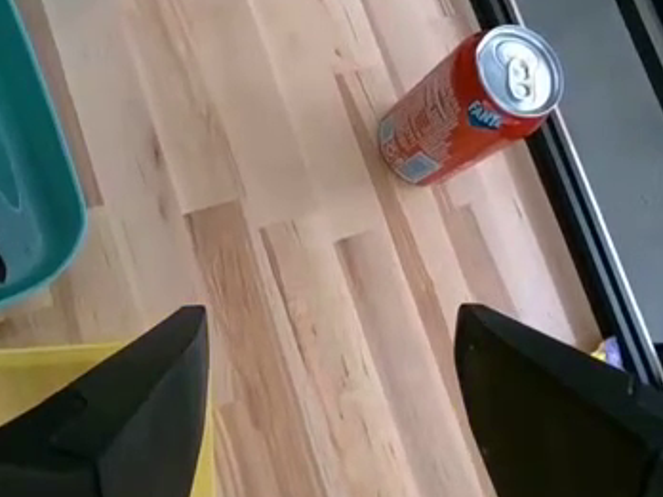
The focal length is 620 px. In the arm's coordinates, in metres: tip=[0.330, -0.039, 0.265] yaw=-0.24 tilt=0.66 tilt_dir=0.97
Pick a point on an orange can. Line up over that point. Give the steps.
Orange can: pixel (471, 107)
Spot straight below the gripper: (175, 368)
Offset right in the image ~ 0.142 m
Offset up in the image ~ 0.139 m
Image right, in the arm's axes = (cos(yaw), sin(yaw)) = (cos(-0.24), sin(-0.24)) = (0.971, -0.238)
Image up, in the arm's axes = (-sin(yaw), cos(yaw)) = (0.238, 0.971)
Move = offset right * image right + offset up * image up = 0.142 * (0.971, -0.238) + 0.139 * (0.238, 0.971) = (0.171, 0.101) m
New position = tip + move = (0.330, -0.039) + (0.171, 0.101) = (0.501, 0.062) m
Length of the move = sqrt(0.171**2 + 0.101**2) = 0.199 m
Lined up already (within 0.02 m)? 0.199 >= 0.02, so no
